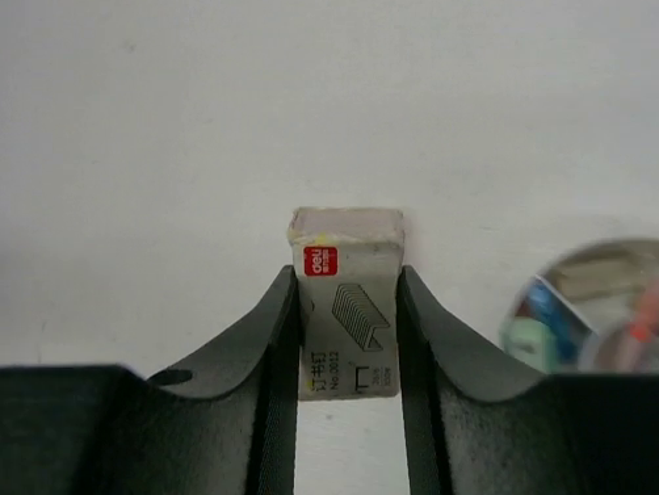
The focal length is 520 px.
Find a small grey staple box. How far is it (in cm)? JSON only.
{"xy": [348, 340], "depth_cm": 13.4}
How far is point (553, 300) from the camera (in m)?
0.280
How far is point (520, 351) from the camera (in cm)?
28.3
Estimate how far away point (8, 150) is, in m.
0.567
